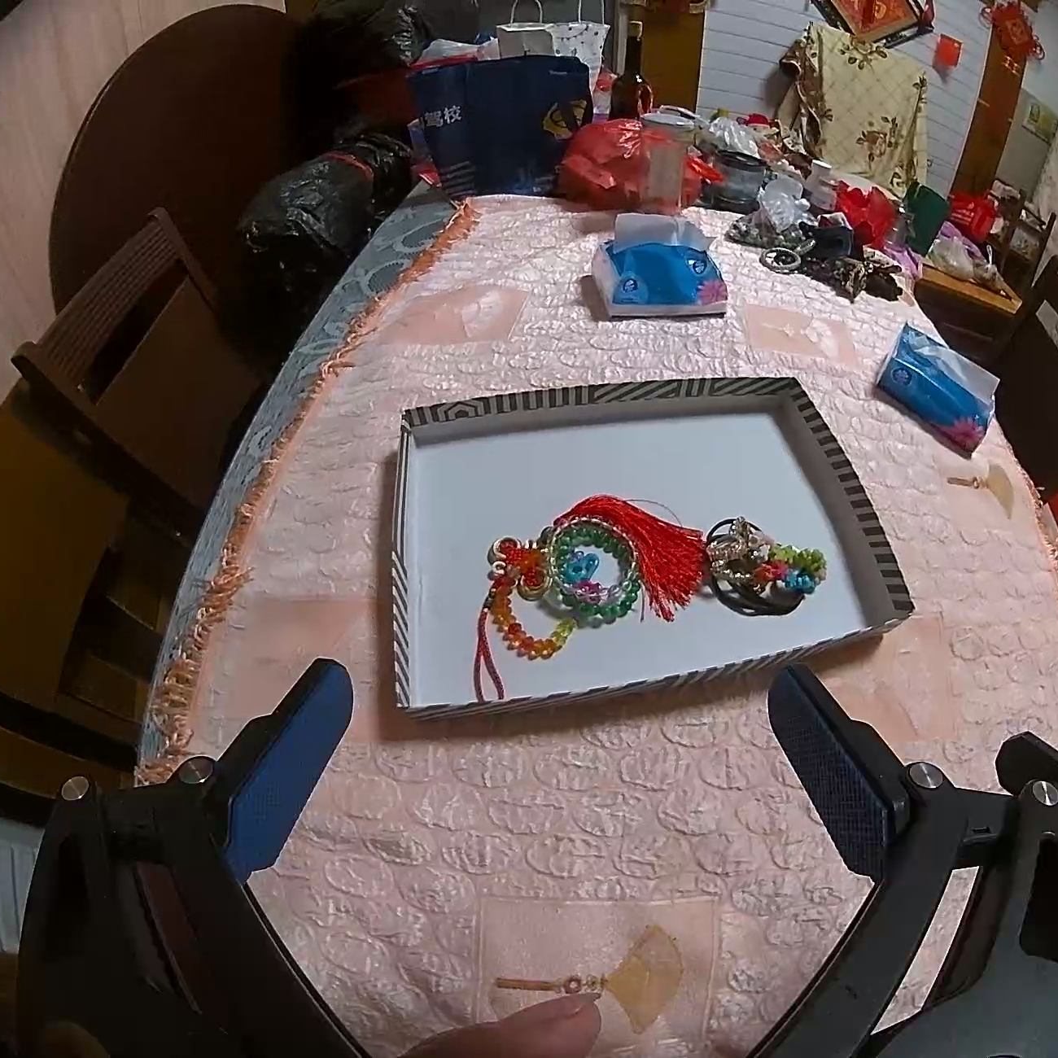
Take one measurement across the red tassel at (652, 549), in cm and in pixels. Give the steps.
True span ≈ 9.6 cm
Edges: (592, 496), (697, 589)
Span in the image = √((697 − 592)² + (589 − 496)²) = 140 px
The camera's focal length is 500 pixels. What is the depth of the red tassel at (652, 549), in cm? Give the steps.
Distance from the camera = focal length × true span ÷ span in the image = 500 × 9.6 ÷ 140 = 34.3 cm
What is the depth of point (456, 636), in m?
0.307
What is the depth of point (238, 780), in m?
0.064
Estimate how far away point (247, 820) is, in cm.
6.1
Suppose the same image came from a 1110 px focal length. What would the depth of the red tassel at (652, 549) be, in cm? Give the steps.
Distance from the camera = focal length × true span ÷ span in the image = 1110 × 9.6 ÷ 140 = 76.1 cm
